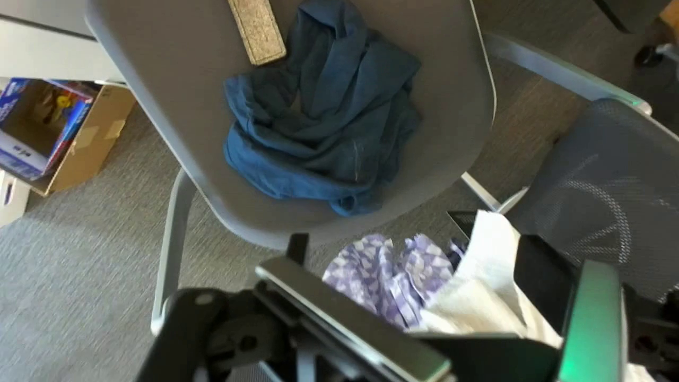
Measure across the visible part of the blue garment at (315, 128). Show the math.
Real span ≈ 27.3 cm
Edge pixels: (262, 191), (389, 43)
Span in the image = √((389 - 262)² + (191 - 43)²) = 195 px
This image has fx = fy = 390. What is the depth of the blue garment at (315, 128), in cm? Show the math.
Distance = focal length · real span / span in the image = 390 · 27.3 / 195 = 54.6 cm
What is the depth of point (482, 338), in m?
0.10
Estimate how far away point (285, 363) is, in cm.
11.0
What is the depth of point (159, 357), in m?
0.08
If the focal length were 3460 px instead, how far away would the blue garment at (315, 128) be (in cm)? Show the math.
Distance = focal length · real span / span in the image = 3460 · 27.3 / 195 = 484.4 cm
